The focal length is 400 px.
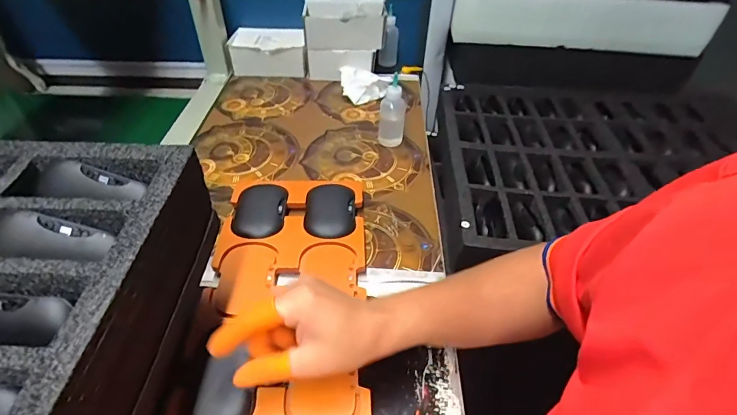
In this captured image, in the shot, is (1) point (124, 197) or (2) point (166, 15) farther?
(2) point (166, 15)

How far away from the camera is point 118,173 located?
27.5 cm

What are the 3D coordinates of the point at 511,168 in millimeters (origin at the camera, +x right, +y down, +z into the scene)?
(213, -58, 603)

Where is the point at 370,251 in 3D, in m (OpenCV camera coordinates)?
(0.001, 0.048, 0.434)

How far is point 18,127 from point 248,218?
27.48 inches

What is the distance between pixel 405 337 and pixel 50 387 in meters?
0.215

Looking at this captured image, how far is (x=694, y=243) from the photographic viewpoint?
0.193m

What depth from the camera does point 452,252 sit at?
0.607 m

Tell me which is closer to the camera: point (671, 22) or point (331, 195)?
point (331, 195)

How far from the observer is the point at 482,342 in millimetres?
341

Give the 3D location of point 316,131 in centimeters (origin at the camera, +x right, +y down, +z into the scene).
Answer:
(-8.1, -11.5, 60.6)

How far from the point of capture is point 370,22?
26.50 inches

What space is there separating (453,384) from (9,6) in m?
1.008

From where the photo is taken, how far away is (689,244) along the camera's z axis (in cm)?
19.5

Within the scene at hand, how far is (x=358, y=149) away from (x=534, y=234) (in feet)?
0.853

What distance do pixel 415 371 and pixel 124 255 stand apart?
0.800 feet

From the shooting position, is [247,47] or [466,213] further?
[247,47]

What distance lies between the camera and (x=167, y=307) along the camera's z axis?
9.96 inches

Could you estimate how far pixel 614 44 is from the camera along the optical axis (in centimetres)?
83.9

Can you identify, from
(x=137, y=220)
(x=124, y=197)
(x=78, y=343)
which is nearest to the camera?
(x=78, y=343)

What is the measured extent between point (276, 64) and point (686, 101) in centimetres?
77.8

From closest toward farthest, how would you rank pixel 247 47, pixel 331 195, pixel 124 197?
pixel 124 197, pixel 331 195, pixel 247 47

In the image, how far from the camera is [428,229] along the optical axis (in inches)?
18.17
